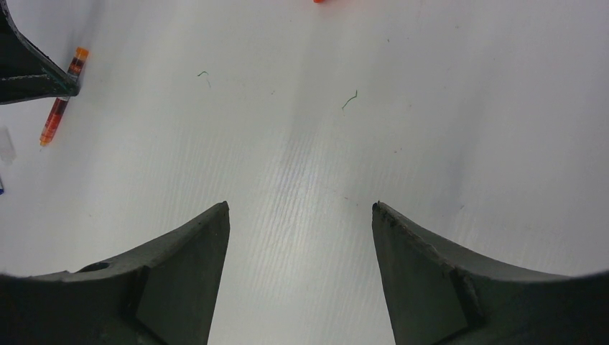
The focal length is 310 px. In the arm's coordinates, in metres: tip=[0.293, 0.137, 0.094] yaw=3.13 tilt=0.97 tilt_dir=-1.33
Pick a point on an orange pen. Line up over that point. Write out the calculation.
Orange pen: pixel (81, 54)
Where the gripper would land: (340, 200)
Offset right in the picture ≈ -0.274 m
Offset up in the picture ≈ 0.147 m
Picture right, in the arm's axes = (cos(yaw), sin(yaw)) = (cos(3.13), sin(3.13)) = (-1.000, 0.012)
Picture up, in the arm's axes = (-sin(yaw), cos(yaw)) = (-0.012, -1.000)
Move = offset right · picture right + offset up · picture up = -0.274 · (-1.000, 0.012) + 0.147 · (-0.012, -1.000) = (0.272, -0.150) m
New position = tip + move = (0.293, 0.137) + (0.272, -0.150) = (0.565, -0.013) m
Distance to move = √(0.272² + (-0.150)²) = 0.311 m
Lined up before the move (within 0.02 m)? 0.311 ≥ 0.02, so no
